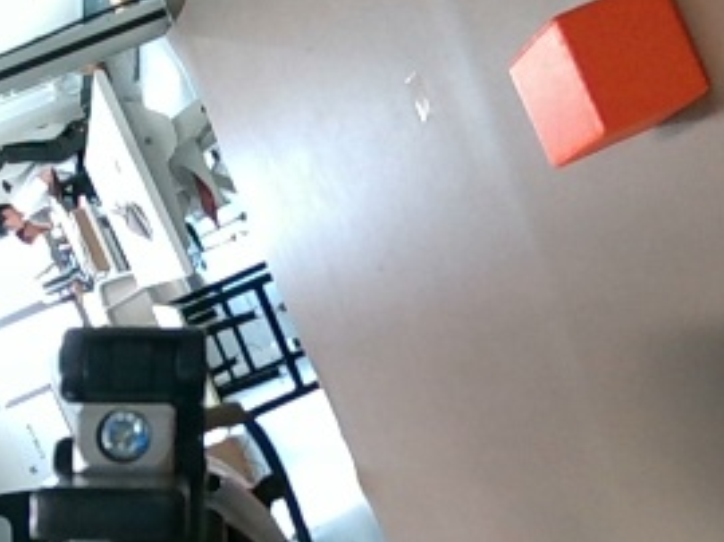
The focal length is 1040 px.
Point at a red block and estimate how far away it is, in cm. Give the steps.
Location: (607, 71)
Endpoints: (526, 105), (689, 34)
Span in the image = √((689 - 526)² + (105 - 34)²) = 178 px
Real span ≈ 6.6 cm
Depth = focal length · real span / span in the image = 1040 · 6.6 / 178 = 38.6 cm
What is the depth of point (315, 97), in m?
0.867
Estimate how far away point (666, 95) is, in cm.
39.4
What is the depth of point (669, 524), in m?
0.583
